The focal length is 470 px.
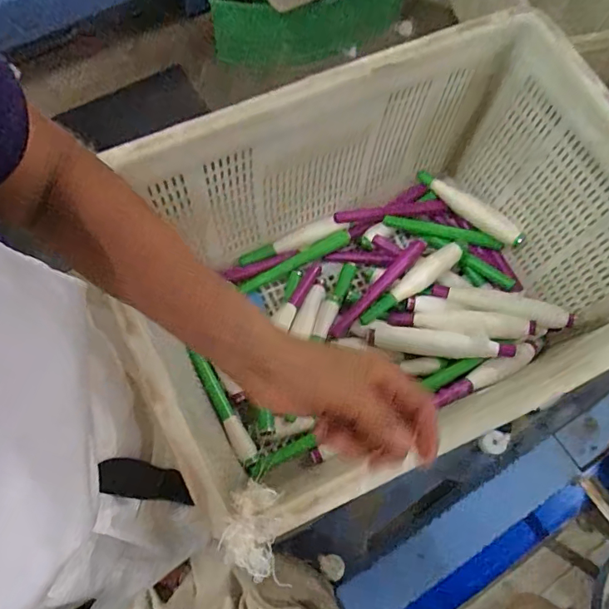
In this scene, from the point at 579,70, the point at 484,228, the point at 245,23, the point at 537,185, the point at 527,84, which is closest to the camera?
the point at 579,70

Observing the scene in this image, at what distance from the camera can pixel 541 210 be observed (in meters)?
0.679

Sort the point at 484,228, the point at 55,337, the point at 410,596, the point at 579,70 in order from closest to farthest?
the point at 55,337 < the point at 579,70 < the point at 484,228 < the point at 410,596

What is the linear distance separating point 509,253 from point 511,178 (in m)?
0.111

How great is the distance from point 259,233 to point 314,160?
147mm

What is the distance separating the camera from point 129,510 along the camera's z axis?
14.97 inches

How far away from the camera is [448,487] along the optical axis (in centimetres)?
102.8

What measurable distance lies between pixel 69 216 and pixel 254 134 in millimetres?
285

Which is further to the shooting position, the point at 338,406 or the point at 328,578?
the point at 328,578

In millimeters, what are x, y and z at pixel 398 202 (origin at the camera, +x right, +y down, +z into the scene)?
(153, -163, 794)

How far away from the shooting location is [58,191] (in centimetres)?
32.1

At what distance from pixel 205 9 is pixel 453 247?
0.989 meters

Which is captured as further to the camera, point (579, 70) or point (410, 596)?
point (410, 596)

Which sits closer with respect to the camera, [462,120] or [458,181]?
[462,120]

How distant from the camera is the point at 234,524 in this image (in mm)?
380

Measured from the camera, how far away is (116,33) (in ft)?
4.665

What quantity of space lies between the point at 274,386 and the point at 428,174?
22.69 inches

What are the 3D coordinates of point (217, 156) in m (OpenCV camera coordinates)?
(-0.100, -0.167, 0.561)

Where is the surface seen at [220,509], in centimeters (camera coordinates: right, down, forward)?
(-7.1, 17.6, 38.9)

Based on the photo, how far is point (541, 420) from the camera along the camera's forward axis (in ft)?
3.735

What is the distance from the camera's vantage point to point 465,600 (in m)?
0.946

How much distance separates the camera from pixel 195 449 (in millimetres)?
407

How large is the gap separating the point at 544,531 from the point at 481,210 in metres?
0.697
